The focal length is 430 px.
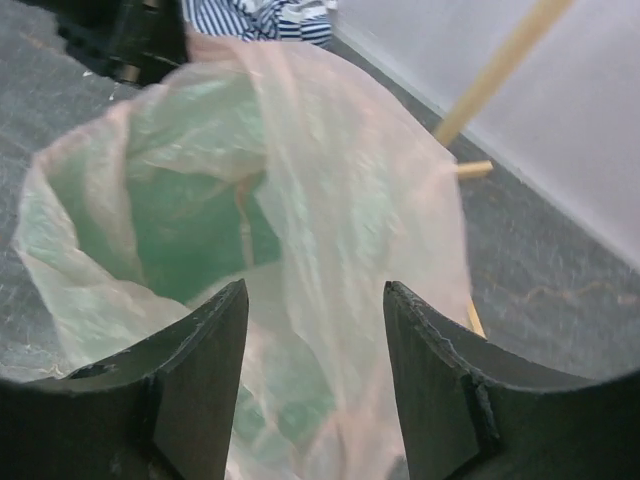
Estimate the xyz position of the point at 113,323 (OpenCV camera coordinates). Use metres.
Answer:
(-0.099, 0.040, 0.205)

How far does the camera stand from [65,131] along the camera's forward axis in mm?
523

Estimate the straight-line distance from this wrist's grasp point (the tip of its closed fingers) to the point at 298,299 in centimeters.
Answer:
8.6

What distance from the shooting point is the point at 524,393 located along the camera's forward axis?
48 mm

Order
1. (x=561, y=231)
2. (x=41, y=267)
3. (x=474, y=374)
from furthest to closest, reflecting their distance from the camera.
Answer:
(x=561, y=231) > (x=41, y=267) > (x=474, y=374)

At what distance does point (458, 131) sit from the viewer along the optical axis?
48.6 cm

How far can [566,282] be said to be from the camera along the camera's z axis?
61.6 centimetres

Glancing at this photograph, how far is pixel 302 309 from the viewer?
23.2 centimetres

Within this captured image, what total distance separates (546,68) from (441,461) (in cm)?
60.7

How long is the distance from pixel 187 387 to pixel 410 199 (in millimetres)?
183

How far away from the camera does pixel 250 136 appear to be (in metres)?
0.277

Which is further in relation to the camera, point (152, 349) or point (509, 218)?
point (509, 218)

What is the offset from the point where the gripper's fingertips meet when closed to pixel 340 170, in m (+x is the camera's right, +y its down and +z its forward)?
(0.013, -0.057, 0.097)

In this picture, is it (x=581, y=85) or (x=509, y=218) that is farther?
(x=509, y=218)

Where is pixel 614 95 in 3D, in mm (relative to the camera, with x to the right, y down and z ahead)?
(363, -178, 529)

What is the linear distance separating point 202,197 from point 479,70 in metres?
0.481

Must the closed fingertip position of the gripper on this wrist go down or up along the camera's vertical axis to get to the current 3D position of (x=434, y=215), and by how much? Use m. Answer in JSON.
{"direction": "up", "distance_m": 0.031}

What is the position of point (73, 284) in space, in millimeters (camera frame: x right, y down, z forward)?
(-120, 22, 210)

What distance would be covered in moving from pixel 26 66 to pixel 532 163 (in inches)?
28.16

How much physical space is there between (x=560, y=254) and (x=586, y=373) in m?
0.168

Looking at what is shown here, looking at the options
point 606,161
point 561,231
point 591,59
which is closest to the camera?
point 591,59

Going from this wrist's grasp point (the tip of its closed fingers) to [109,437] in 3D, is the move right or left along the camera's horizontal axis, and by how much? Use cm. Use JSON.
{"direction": "left", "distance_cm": 2.5}

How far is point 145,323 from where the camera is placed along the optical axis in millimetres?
213

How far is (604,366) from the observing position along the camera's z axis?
58.0 centimetres

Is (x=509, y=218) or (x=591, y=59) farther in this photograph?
(x=509, y=218)

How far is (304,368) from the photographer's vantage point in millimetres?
233

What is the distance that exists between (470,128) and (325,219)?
1.709ft
